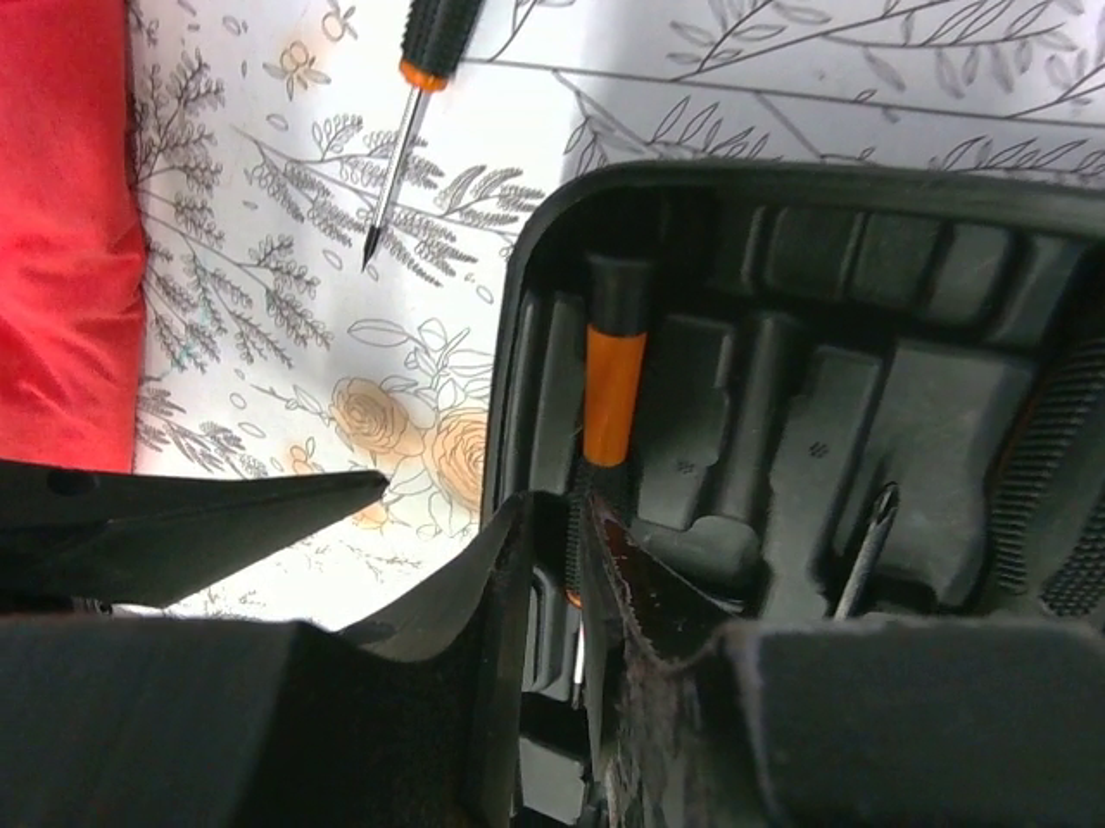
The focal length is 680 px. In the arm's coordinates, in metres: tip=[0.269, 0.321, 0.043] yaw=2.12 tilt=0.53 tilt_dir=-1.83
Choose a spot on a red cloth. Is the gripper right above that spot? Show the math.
Red cloth: pixel (71, 232)
Where the gripper would land: (576, 476)
Offset right in the picture ≈ -0.160 m
Offset up in the picture ≈ 0.043 m
Picture right, in the arm's axes = (cos(yaw), sin(yaw)) = (cos(2.12), sin(2.12)) = (-0.522, 0.853)
Picture up, in the arm's axes = (-sin(yaw), cos(yaw)) = (-0.853, -0.522)
Move = offset right × picture right + offset up × picture up = -0.160 × (-0.522, 0.853) + 0.043 × (-0.853, -0.522) = (0.047, -0.159) m
Goal = tip + move = (0.269, 0.321) + (0.047, -0.159) = (0.316, 0.162) m
Distance to move = √(0.047² + (-0.159)²) = 0.166 m
Lined up (within 0.02 m)? 0.166 ≥ 0.02, so no
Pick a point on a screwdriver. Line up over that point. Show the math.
Screwdriver: pixel (439, 25)
Where the gripper would land: (576, 476)
Offset right in the picture ≈ -0.036 m
Offset up in the picture ≈ 0.093 m
Picture right, in the arm's axes = (cos(yaw), sin(yaw)) = (cos(2.12), sin(2.12)) = (-0.522, 0.853)
Picture up, in the arm's axes = (-sin(yaw), cos(yaw)) = (-0.853, -0.522)
Move = offset right × picture right + offset up × picture up = -0.036 × (-0.522, 0.853) + 0.093 × (-0.853, -0.522) = (-0.061, -0.079) m
Goal = tip + move = (0.269, 0.321) + (-0.061, -0.079) = (0.208, 0.242) m
Distance to move = √((-0.061)² + (-0.079)²) = 0.100 m
Lined up to begin with (within 0.02 m)? 0.100 ≥ 0.02, so no
